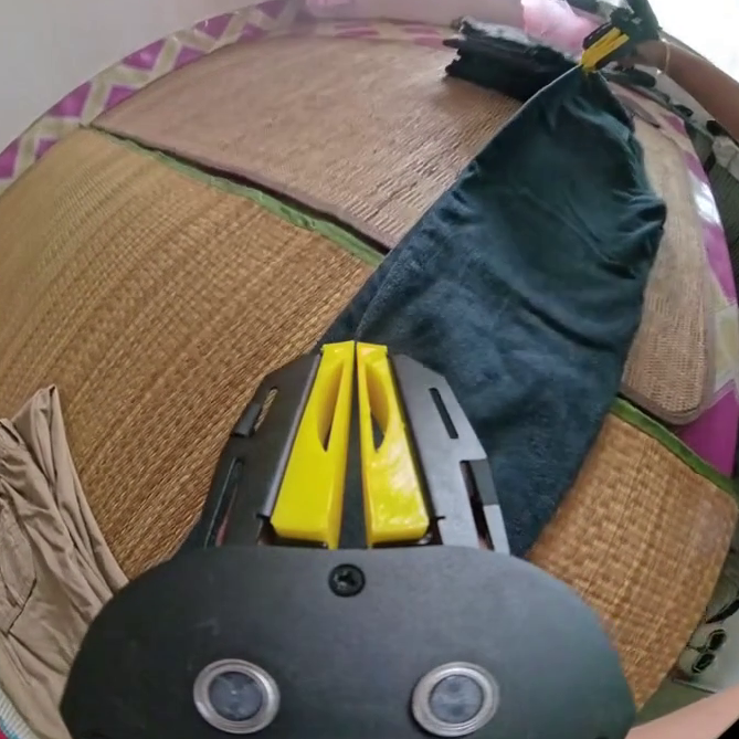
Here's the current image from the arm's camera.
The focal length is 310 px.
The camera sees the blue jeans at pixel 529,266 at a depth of 42.1 centimeters.
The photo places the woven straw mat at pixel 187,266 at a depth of 45.4 centimeters.
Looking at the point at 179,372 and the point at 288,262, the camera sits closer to the point at 179,372.
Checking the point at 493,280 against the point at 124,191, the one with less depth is the point at 493,280.
